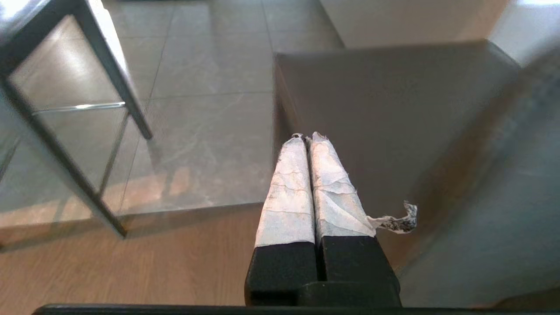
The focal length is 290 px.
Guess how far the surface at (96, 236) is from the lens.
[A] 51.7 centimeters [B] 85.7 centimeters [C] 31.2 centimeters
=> B
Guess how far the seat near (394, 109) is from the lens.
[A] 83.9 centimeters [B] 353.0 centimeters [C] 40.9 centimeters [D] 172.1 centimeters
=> C
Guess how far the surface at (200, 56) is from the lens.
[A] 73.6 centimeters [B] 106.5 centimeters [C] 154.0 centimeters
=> C
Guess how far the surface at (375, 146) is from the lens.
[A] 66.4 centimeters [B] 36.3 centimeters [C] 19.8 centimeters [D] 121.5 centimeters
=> B
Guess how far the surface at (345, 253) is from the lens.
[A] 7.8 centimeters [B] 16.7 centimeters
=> A
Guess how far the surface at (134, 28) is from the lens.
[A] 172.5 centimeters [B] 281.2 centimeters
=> A
